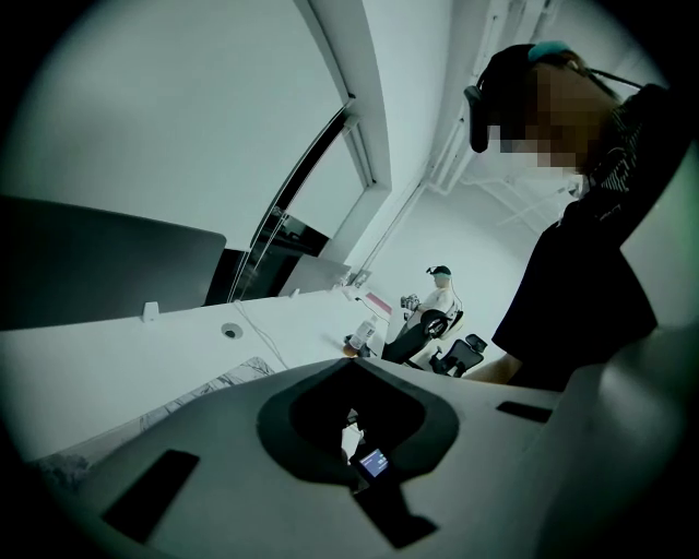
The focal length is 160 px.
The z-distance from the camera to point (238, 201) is 485 millimeters.
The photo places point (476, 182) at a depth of 1880 millimeters.
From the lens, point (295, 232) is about 1108 millimeters away.
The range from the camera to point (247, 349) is 406 millimeters.
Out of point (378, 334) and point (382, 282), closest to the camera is point (378, 334).
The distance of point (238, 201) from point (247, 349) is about 491 millimeters.
